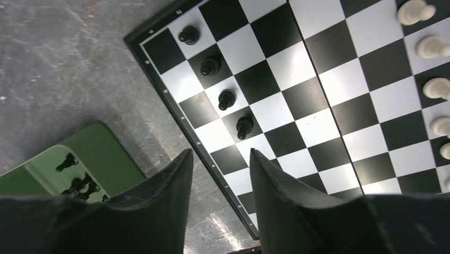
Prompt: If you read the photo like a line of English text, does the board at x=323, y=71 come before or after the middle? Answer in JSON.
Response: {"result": "after"}

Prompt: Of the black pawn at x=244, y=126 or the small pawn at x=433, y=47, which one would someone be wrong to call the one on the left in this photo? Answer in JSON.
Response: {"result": "the small pawn"}

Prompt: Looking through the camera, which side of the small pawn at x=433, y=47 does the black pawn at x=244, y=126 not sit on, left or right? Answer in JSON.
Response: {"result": "right"}

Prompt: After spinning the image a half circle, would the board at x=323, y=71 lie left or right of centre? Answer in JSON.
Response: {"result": "left"}

